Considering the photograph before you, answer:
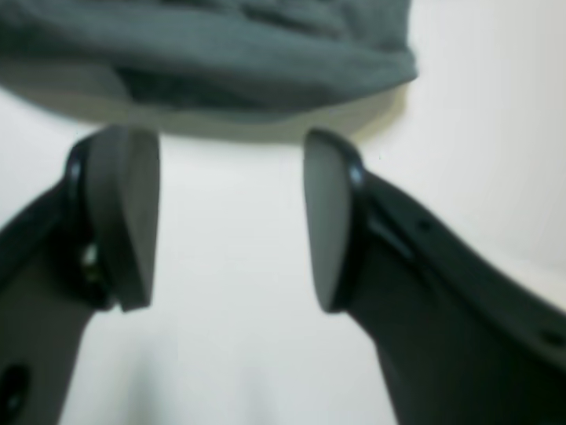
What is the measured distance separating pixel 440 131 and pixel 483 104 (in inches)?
1.56

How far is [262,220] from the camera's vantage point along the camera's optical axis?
0.225m

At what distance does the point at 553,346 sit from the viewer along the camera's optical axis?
0.187ft

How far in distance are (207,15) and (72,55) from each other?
0.066 meters

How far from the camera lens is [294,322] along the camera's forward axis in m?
0.225

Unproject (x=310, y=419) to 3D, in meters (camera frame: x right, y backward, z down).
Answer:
(0.013, -0.223, 0.103)

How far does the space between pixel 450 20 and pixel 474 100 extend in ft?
0.177

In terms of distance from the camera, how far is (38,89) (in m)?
0.193

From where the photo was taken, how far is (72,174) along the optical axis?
8.1cm

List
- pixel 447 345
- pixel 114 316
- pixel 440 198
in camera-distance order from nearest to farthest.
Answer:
pixel 447 345 < pixel 114 316 < pixel 440 198

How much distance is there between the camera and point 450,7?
283mm

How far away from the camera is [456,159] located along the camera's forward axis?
0.273 m

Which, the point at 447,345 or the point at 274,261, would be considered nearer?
the point at 447,345

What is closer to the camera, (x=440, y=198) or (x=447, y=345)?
(x=447, y=345)

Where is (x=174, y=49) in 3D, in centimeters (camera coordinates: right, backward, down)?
(-5.0, -18.9, -7.5)

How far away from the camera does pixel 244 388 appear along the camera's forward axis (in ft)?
0.694

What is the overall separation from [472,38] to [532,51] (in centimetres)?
4.9

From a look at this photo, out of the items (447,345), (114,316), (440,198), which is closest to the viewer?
(447,345)

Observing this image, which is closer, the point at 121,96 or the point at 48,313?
the point at 48,313

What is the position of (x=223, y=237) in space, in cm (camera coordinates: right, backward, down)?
(-3.1, -21.6, 1.3)

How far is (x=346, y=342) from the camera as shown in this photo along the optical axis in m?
0.234

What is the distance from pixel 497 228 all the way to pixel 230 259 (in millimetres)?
167

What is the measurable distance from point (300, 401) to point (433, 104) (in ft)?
0.610
